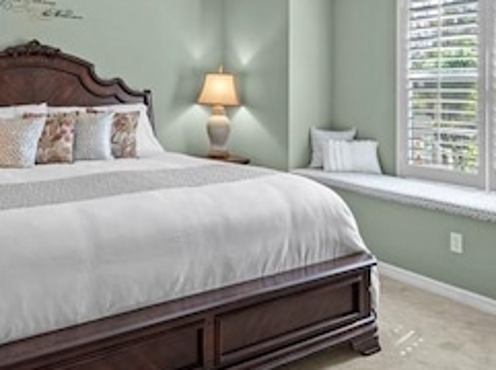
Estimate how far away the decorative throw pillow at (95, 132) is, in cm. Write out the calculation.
Opposite edges: (93, 109), (93, 160)
True span ≈ 35.1 cm
Span in pixels = 160 - 109 = 51 px
Focal length ≈ 550 px
Depth = focal length · true span / span in pixels = 550 · 35.1 / 51 = 378.5 cm
